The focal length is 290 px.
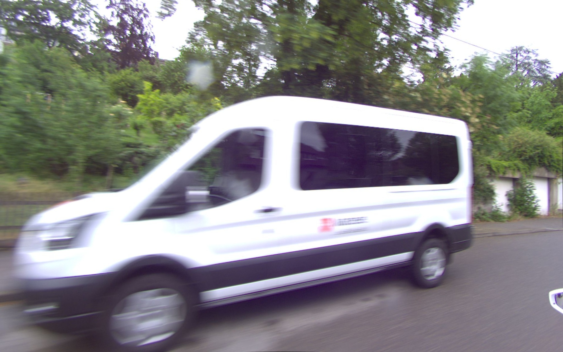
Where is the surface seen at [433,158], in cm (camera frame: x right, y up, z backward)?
(209, 26, -403)

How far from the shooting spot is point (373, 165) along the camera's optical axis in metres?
3.74

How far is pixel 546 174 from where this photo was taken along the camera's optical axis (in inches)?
648

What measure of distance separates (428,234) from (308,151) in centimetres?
269

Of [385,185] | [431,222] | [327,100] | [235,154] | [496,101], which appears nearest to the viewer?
[235,154]

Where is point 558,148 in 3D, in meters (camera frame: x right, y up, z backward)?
(16.52, 1.70, -17.35)

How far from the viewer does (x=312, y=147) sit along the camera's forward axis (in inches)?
130

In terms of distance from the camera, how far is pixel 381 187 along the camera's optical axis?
3.68 meters

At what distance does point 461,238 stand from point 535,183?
16884mm

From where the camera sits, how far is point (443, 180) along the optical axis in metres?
4.35

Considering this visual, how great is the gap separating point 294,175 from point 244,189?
57 cm

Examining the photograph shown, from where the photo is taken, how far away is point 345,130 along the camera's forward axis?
11.3ft

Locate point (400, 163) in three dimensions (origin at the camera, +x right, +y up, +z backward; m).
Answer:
(1.58, 0.19, -3.90)

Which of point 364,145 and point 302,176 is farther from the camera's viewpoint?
point 364,145

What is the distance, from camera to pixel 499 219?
40.8 feet

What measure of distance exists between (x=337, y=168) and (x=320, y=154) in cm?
25

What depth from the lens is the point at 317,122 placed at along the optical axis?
326 centimetres

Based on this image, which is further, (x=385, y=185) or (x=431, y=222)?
(x=431, y=222)

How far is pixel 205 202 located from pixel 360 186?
188 centimetres

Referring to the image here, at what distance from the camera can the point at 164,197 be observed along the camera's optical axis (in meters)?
2.49

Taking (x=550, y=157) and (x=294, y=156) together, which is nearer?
(x=294, y=156)

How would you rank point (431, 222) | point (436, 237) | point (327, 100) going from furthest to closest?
point (436, 237)
point (431, 222)
point (327, 100)

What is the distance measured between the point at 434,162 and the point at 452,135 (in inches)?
21.9
